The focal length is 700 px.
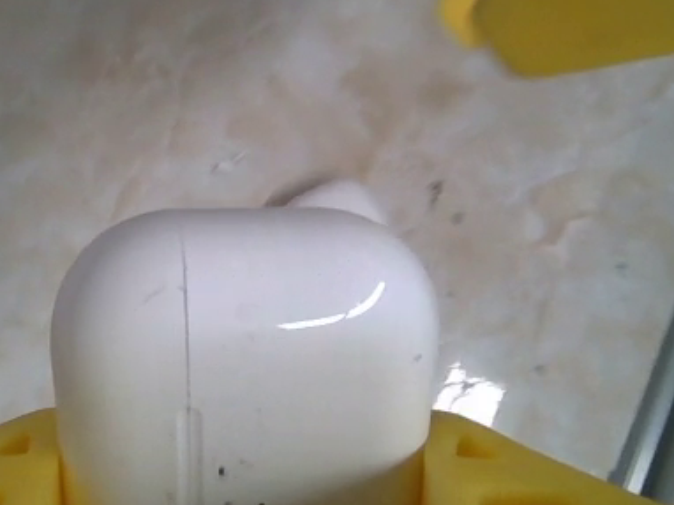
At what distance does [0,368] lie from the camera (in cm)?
25.3

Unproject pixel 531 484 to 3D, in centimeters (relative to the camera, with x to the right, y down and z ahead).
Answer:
(1.9, 2.3, 7.5)

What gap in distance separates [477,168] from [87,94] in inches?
7.43

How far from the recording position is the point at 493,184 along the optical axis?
350mm

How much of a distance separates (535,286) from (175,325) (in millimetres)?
295

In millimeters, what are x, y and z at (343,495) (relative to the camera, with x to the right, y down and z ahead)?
(0, 25, 75)

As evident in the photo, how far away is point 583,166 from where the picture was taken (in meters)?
0.371

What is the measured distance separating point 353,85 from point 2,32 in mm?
166

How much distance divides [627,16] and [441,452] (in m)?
0.066

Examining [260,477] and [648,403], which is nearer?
[260,477]

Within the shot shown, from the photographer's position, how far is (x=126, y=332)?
0.066 m

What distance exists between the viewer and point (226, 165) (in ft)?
1.004

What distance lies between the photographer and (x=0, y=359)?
0.254 m

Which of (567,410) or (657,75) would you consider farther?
(657,75)

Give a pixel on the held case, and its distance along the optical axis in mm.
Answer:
(244, 357), 68 mm

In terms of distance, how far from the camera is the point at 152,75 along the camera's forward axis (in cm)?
30.6

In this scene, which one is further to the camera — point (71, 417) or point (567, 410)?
point (567, 410)

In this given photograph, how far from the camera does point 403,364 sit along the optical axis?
0.075 m
